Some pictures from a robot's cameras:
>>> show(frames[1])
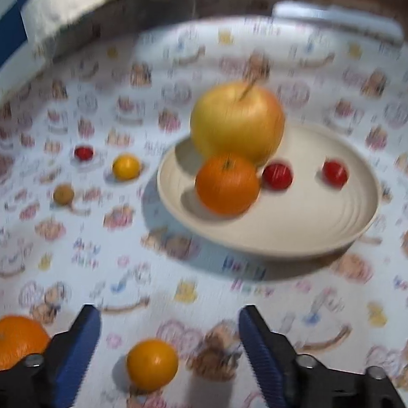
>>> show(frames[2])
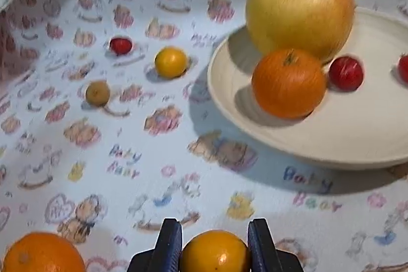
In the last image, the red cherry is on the left.
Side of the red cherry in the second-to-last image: right.
